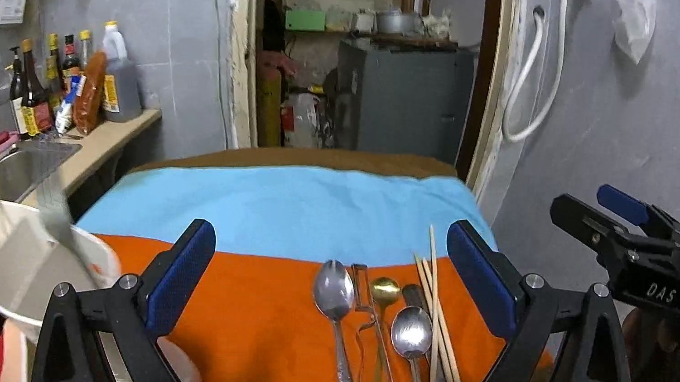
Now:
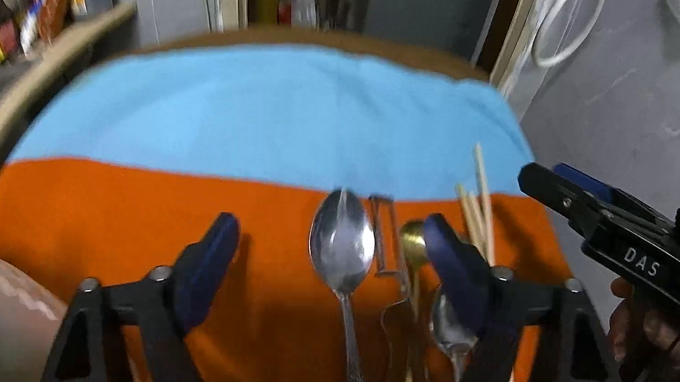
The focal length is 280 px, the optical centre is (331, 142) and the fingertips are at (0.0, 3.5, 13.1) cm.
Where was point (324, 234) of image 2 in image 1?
[321, 285]
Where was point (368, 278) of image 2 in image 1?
[351, 311]
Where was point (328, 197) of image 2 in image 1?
[323, 266]
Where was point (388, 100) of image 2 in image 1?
[367, 200]
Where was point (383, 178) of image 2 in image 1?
[361, 253]
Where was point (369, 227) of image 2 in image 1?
[351, 282]
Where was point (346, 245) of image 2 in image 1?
[335, 290]
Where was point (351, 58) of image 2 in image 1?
[341, 172]
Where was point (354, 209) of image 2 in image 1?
[339, 271]
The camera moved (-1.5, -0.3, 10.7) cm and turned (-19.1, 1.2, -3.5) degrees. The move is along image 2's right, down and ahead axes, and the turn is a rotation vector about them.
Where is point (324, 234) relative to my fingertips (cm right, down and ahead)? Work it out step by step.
In image 1: (321, 285)
Lens distortion: too large to triangulate
Depth ~ 14.0 cm
Right of the camera ~ -0.4 cm
Down from the camera ~ 4.8 cm
From the fingertips = (right, down, depth) - fingertips = (-0.4, 4.8, 14.0) - (0.0, 3.5, 13.1) = (-0.4, 1.3, 0.9) cm
Is that point where the fingertips would close? maybe
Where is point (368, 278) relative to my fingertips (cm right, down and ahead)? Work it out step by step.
In image 1: (351, 311)
Lens distortion: too large to triangulate
Depth ~ 13.5 cm
Right of the camera ~ 2.0 cm
Down from the camera ~ 7.2 cm
From the fingertips = (right, down, depth) - fingertips = (2.0, 7.2, 13.5) - (0.0, 3.5, 13.1) = (2.0, 3.7, 0.4) cm
Is that point where the fingertips would close? no
